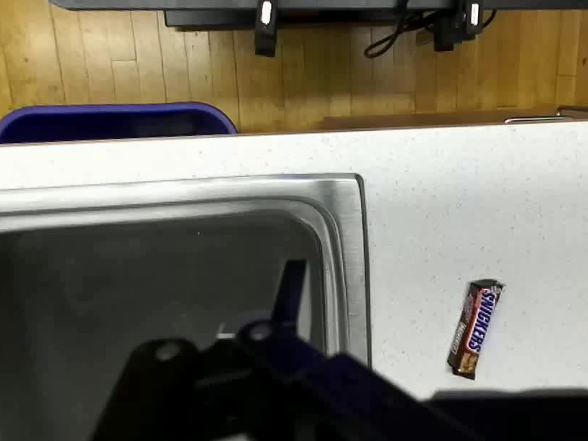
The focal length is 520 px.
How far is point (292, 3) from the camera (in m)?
0.590
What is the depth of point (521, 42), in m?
1.455
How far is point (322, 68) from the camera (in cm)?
138.1
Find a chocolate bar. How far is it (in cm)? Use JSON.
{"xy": [482, 294], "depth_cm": 58.2}
